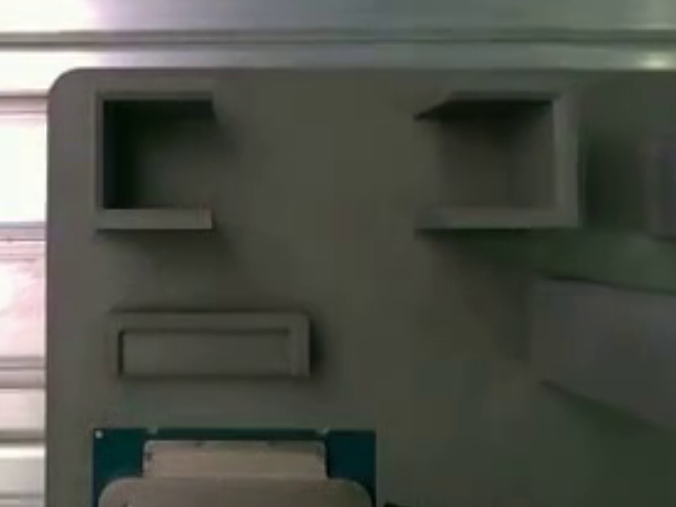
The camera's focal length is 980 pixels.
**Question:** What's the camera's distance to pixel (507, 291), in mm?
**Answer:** Approximately 300mm.

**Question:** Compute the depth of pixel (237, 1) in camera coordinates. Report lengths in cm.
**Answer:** Approximately 29.2cm.

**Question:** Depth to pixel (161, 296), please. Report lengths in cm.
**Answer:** Approximately 28.4cm.

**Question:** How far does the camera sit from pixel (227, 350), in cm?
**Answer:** Approximately 27.7cm.

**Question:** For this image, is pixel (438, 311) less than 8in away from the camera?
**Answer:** Nope.

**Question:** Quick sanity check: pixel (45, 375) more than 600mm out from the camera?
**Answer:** Nope.

